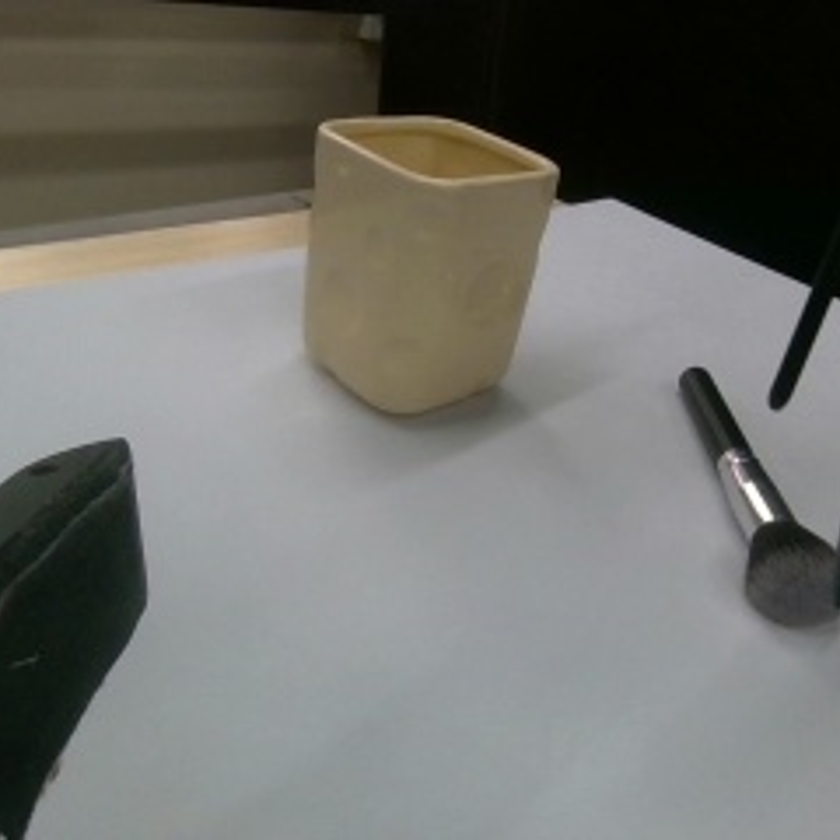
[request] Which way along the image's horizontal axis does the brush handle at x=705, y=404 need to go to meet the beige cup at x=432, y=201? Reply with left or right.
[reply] left
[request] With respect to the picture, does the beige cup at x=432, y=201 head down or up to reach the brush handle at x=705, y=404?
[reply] down
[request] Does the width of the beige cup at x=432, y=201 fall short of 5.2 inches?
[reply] Yes
